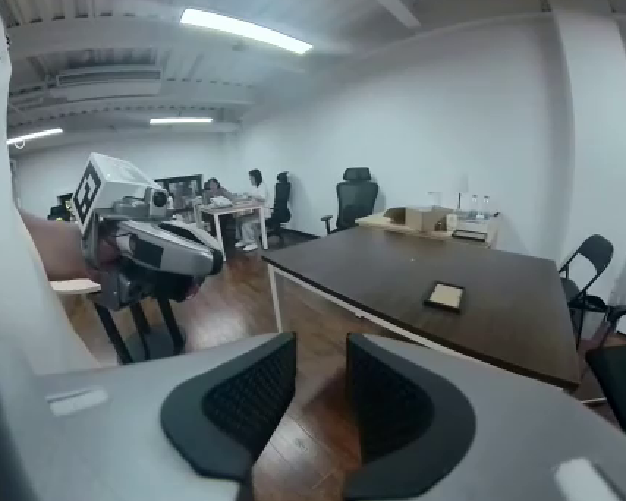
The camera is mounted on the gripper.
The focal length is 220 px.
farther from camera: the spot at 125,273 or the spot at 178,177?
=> The spot at 178,177.
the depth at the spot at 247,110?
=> 3.49m.
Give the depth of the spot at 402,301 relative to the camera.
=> 0.56m.
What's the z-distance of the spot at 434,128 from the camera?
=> 1.59m.
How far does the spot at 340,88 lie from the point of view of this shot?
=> 2.11m.
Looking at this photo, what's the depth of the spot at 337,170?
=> 2.47m.
